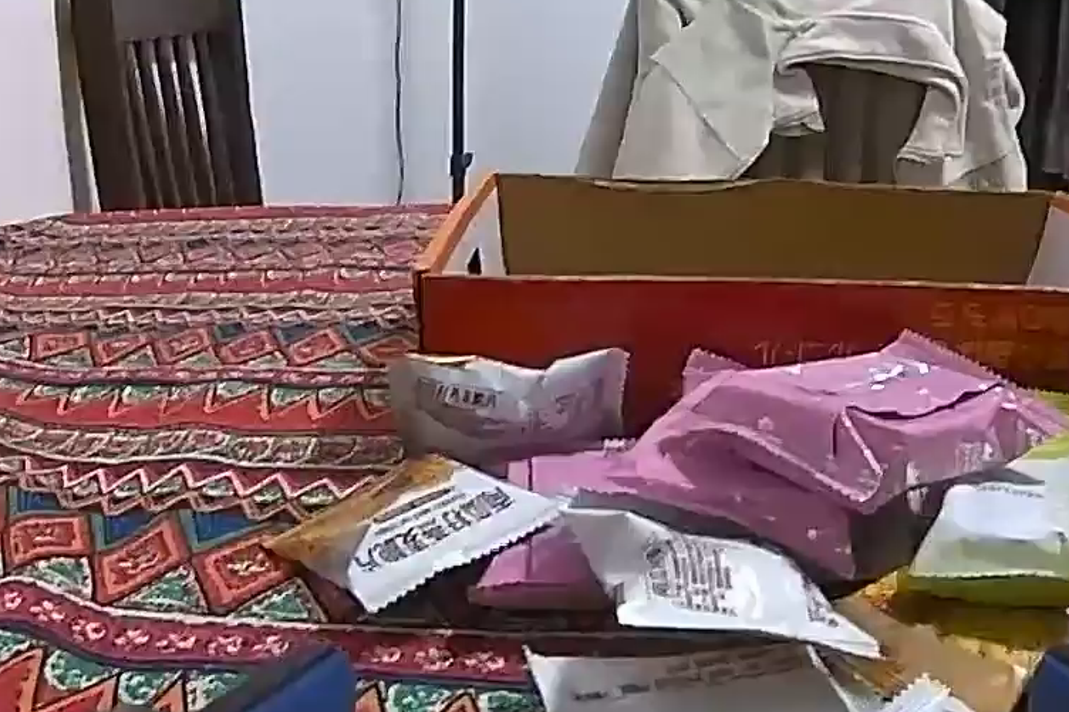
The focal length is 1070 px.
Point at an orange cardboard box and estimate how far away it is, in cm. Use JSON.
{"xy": [597, 250], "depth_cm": 57.9}
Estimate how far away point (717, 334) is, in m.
0.37
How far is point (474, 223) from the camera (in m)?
0.48
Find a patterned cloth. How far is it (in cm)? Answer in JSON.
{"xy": [4, 533], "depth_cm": 29.8}
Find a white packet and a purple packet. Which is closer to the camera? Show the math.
White packet: pixel (668, 577), depth ≈ 23.1 cm
Purple packet: pixel (865, 429), depth ≈ 26.9 cm
Compare the depths: 23.1 < 26.9
Closer to the camera: white packet
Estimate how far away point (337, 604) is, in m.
0.29
